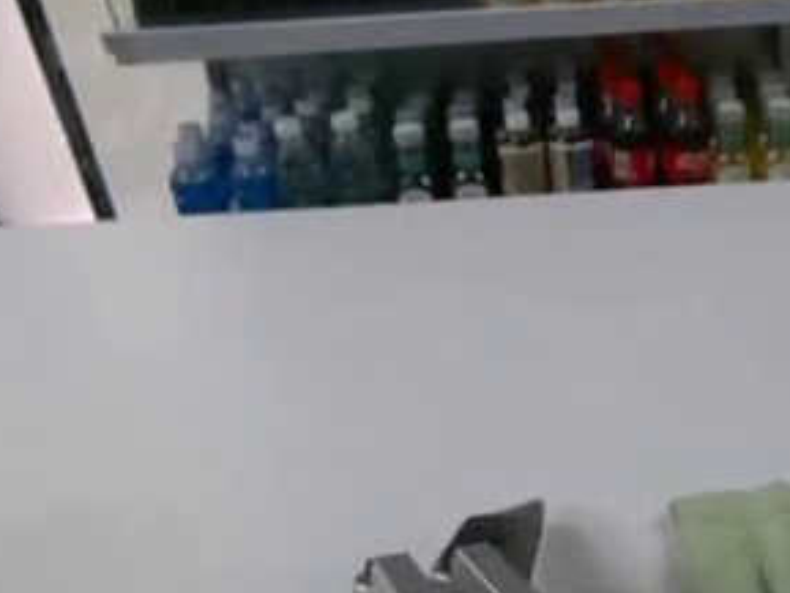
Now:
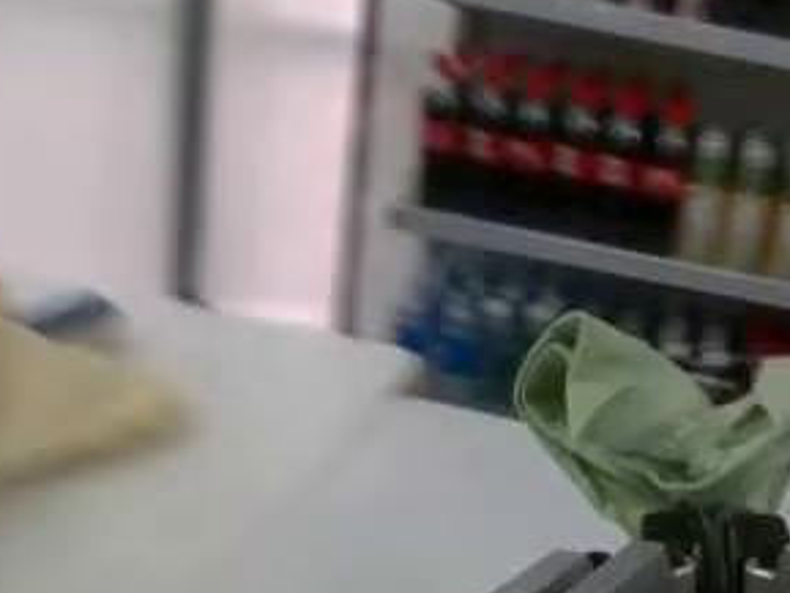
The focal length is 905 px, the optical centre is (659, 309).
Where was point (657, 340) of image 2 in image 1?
[500, 115]
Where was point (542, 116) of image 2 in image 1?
out of view
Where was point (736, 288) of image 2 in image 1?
[572, 23]
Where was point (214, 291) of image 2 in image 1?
[19, 211]
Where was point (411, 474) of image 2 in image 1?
out of view
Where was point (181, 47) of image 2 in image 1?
out of view
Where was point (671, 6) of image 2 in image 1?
out of view
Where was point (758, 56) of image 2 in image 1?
out of view
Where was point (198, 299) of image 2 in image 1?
[4, 225]
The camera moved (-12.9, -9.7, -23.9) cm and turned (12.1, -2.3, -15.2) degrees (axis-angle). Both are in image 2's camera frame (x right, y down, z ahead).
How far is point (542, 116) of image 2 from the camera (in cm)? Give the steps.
In image 1: out of view, so can't triangulate
Depth by eye ≈ 140.6 cm
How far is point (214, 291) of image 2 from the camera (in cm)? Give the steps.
In image 1: (19, 211)
Lens distortion: small
With the camera's turn undone = (19, 211) rotated by (-12.1, 2.3, 15.2) degrees = (104, 248)
Parallax in x = 104 − 214 = -110 px
Pixels from centre = 104 − 659 = -555 px
Depth = (focal length × move right − pixels from centre × move ahead) ÷ parallax = (905 × (-12.9) − (-555) × (-23.9)) ÷ (-110) = (-11674.5 − 13264.5) ÷ (-110) = -24939 ÷ (-110) = 226.7 cm
